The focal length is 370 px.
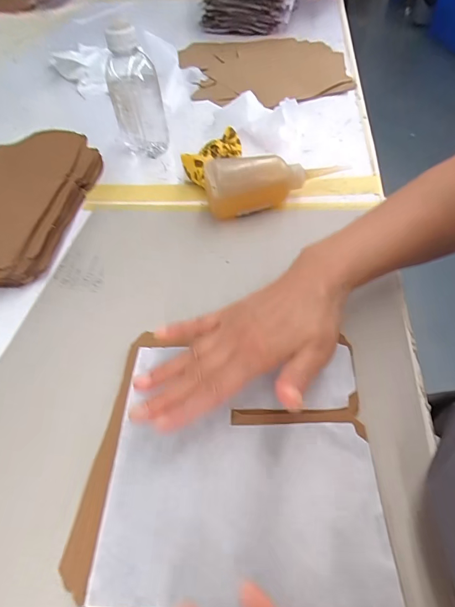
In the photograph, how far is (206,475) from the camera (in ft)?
0.866

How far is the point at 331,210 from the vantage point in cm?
44.8

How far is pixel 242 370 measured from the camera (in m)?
0.252

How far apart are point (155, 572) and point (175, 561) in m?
0.013

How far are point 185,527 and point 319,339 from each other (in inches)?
5.99

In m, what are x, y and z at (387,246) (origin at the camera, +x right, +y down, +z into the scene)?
(0.125, -0.045, 0.289)

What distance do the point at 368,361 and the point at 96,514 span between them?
239 mm

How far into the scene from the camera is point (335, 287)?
275mm

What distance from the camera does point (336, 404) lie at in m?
0.285

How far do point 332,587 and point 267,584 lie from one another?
38 mm

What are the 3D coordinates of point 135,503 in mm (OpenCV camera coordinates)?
(-63, 137, 254)

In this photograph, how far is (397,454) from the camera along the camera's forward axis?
25.9 cm

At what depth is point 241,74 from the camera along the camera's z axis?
818mm

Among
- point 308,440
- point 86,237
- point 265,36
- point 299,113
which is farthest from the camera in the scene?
point 265,36

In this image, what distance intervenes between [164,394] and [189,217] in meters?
0.264

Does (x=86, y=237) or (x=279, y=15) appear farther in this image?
(x=279, y=15)

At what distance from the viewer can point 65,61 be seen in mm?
819

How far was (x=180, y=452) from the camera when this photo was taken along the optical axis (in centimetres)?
27.4

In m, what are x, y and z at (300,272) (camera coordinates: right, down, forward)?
(0.057, -0.024, 0.289)

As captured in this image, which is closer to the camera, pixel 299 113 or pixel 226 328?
pixel 226 328

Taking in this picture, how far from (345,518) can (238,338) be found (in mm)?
134

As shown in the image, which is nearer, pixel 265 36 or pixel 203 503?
pixel 203 503

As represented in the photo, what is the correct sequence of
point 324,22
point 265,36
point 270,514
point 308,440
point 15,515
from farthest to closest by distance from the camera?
point 324,22, point 265,36, point 15,515, point 308,440, point 270,514
